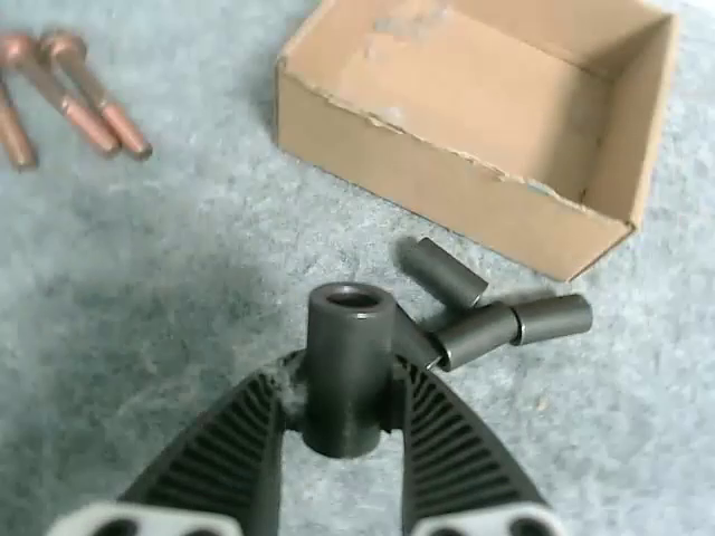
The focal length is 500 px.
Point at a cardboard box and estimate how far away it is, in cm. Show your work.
Location: (447, 190)
Edge pixels: (277, 140), (657, 140)
Apparent size = 657 - 277 = 380 px
Physical size ≈ 16.6 cm
Distance from the camera = focal length * physical size / apparent size = 500 * 16.6 / 380 = 21.8 cm
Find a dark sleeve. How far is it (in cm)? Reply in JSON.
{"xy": [348, 335], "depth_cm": 10.0}
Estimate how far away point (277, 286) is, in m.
0.211
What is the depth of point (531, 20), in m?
0.290
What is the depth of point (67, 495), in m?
0.165
